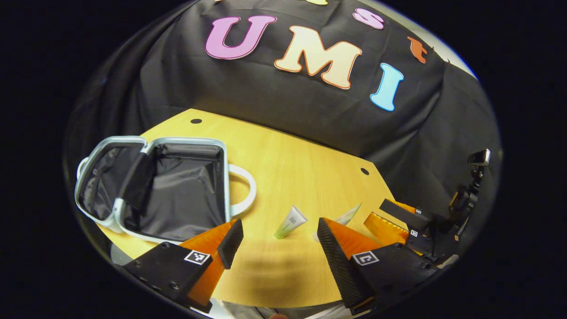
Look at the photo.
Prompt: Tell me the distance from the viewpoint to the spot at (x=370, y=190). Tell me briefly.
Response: 52.7 cm.

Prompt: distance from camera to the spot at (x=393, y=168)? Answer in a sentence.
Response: The spot at (x=393, y=168) sits about 75.0 cm away.

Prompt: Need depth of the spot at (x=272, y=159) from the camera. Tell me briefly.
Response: Roughly 50.2 cm from the viewpoint.

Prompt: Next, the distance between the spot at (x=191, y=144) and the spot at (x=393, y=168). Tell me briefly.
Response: About 103.5 cm.

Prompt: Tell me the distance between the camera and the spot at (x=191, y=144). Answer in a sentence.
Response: The camera is 34.5 cm from the spot at (x=191, y=144).

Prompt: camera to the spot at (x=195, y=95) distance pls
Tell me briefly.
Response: Estimated at 58.3 cm.

